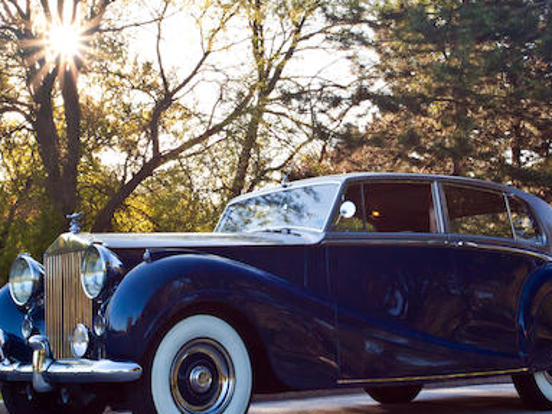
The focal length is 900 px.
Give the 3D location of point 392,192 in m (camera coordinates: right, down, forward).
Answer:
(0.88, -0.11, 6.83)

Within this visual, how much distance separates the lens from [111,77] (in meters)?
20.0

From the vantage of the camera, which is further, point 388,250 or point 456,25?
point 456,25

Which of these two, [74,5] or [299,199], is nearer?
[299,199]

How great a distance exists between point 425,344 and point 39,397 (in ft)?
8.90

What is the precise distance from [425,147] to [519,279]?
57.2ft

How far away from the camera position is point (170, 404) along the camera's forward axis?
201 inches

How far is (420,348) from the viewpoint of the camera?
6355 millimetres

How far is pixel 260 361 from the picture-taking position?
5654mm

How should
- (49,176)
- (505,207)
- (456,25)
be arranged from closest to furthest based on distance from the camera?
(505,207) → (49,176) → (456,25)

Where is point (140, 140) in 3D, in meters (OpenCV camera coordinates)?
(-3.04, -1.49, 20.21)

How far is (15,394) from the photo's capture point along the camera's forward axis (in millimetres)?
6164

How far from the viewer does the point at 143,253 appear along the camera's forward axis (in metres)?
5.60

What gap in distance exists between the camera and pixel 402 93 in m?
24.4

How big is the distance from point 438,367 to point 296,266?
1340 mm

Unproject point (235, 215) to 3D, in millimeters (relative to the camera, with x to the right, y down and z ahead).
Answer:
(-331, 71, 7408)

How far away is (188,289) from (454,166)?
20.1 meters

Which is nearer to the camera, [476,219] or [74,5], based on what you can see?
[476,219]

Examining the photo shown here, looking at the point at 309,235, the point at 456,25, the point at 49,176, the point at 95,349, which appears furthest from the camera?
the point at 456,25

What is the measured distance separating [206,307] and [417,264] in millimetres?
1931

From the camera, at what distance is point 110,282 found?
537 centimetres

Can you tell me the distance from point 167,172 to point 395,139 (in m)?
6.96

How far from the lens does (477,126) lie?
81.5 feet
